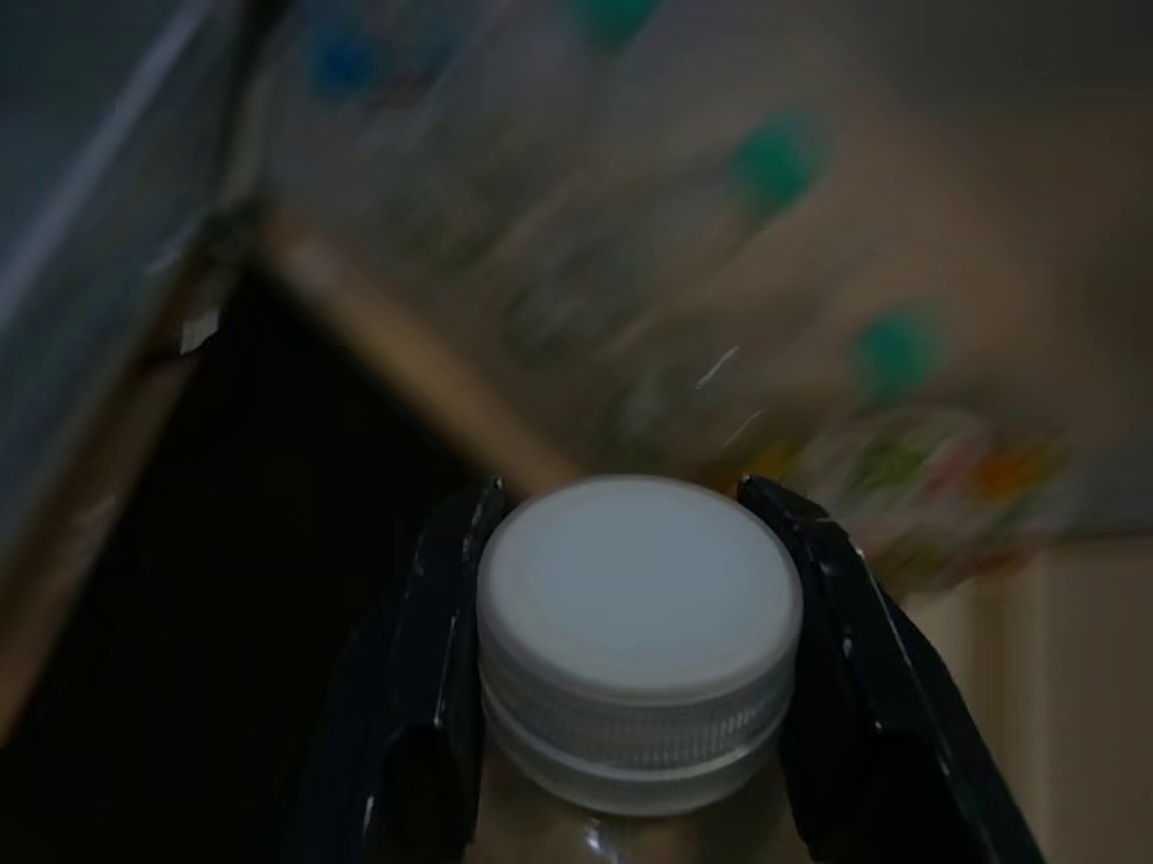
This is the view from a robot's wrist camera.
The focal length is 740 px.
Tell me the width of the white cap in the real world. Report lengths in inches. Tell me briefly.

1.2 inches, roughly.

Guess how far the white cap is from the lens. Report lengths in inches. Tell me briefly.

2.9 inches, roughly.

